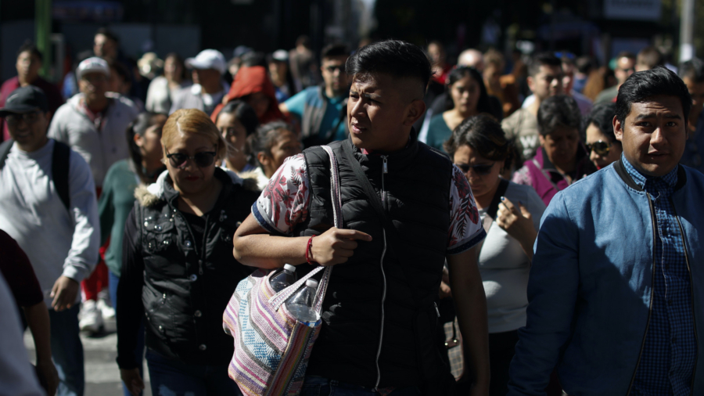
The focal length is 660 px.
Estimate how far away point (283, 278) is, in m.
2.260
